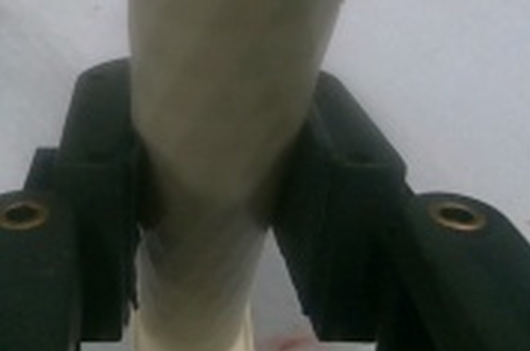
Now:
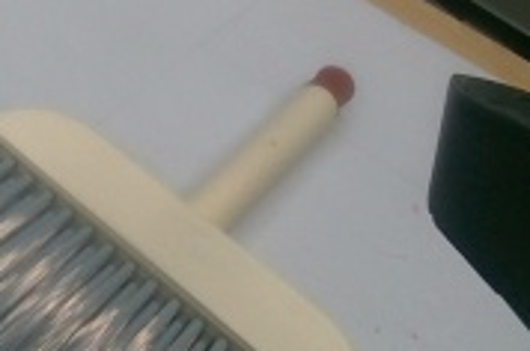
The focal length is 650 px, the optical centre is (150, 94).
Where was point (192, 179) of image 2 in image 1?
[486, 135]
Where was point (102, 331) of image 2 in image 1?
hidden
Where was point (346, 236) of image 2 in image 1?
out of view
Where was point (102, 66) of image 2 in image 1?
[401, 22]
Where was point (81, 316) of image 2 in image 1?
hidden
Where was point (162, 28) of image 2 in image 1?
out of view
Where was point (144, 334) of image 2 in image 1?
hidden
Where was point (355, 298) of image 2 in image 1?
out of view
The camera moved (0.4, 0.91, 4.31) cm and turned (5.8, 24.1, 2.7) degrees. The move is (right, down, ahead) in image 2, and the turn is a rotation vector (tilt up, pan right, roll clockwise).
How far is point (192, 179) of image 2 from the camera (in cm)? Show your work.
Same point in image 1: (486, 135)
Lens distortion: small
Corrected for the turn = (486, 135) rotated by (-5.8, -24.1, -2.7) degrees = (191, 186)
Shift in y = 186 - 179 = 7 px, too small to triangulate
Estimated depth ≈ 27.9 cm
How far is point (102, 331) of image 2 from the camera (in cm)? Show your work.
Same point in image 1: hidden, so can't triangulate
Estimated depth ≈ 19.9 cm
